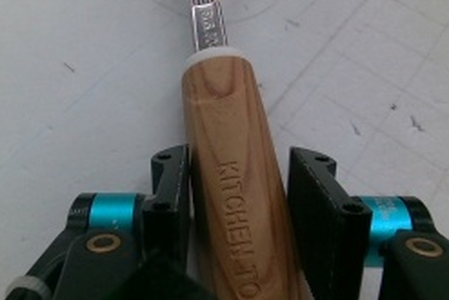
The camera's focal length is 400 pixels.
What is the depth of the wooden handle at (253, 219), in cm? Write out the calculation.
True span ~ 1.9 cm
Opposite edges: (201, 231), (288, 212)
Span in pixels = sqrt((288 - 201)**2 + (231 - 212)**2) = 89 px
Distance = focal length * true span / span in pixels = 400 * 1.9 / 89 = 8.5 cm
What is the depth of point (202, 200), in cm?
8.6
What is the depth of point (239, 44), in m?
0.141
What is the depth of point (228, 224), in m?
0.080
